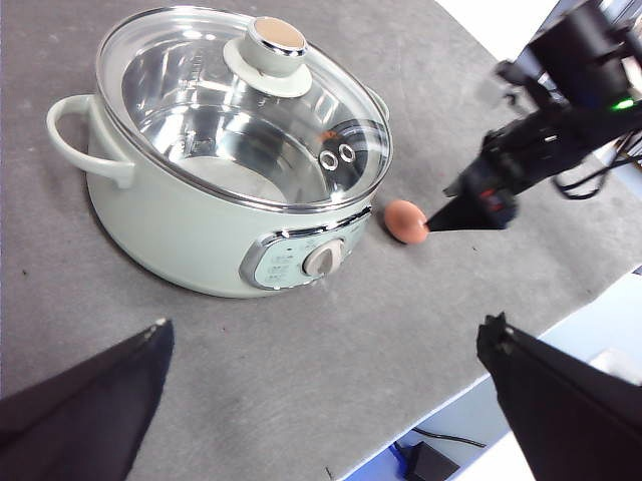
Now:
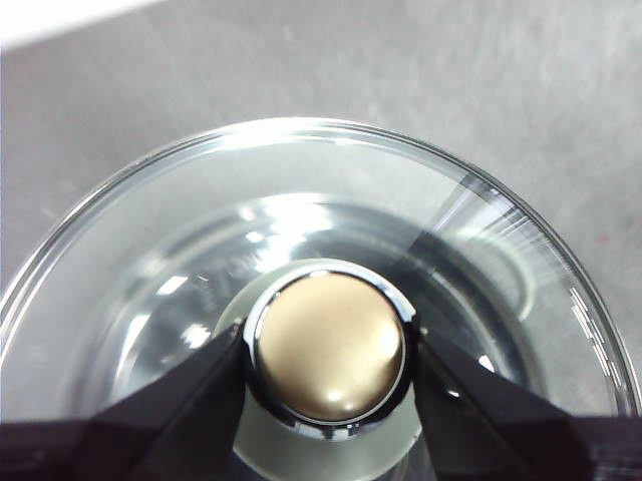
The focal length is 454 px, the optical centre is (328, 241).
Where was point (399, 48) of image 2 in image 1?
[329, 36]
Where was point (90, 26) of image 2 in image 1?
out of view
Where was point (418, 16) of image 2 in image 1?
[346, 25]
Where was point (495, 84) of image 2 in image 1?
[389, 77]
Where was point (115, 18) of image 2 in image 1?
out of view
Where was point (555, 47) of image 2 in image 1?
[432, 73]
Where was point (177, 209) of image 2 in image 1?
out of view
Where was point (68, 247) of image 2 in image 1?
out of view
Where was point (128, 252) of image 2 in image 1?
out of view
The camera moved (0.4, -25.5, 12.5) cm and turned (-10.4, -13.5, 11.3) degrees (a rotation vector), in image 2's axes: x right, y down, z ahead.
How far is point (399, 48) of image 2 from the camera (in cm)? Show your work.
Match in image 1: (329, 36)
Lens distortion: small
Without the rotation = (329, 36) rotated by (10.4, 13.5, -11.3) degrees = (389, -85)
Shift in y = -85 - 48 = -133 px
Pixels from centre = -85 - 241 = -326 px
Depth = (focal length · move down - pixels from centre · move ahead) / shift = (454 · (-25.5) - (-326) · 12.5) / (-133) = (-11577 - (-4075)) / (-133) = -7502 / (-133) = 56.4 cm
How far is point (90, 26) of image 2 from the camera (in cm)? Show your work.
Match in image 1: out of view, so can't triangulate
Depth ≈ 52.6 cm
